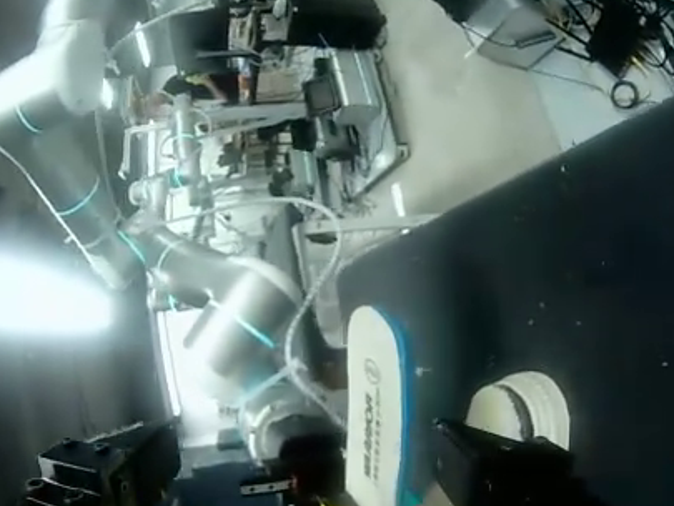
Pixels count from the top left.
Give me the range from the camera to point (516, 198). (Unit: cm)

It's 26.1 cm away.

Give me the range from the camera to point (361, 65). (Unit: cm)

It's 179.1 cm away.

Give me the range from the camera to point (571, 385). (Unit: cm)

It's 20.7 cm away.

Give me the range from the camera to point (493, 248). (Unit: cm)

It's 30.1 cm away.

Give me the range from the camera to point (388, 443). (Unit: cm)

It's 15.3 cm away.

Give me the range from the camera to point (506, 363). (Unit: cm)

It's 28.6 cm away.

